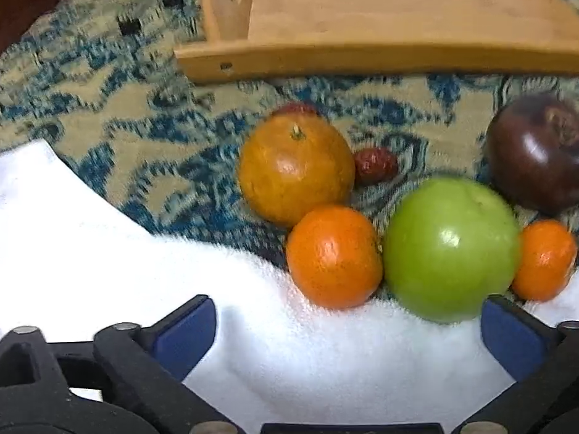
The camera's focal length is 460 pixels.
Query: If we cropped this photo down to only its left half, would the green apple still be in it?
Result: No.
Query: If the bigger orange near <295, 166> were moved slightly leftward in the frame, would it get farther from the green apple in the image?
Result: Yes.
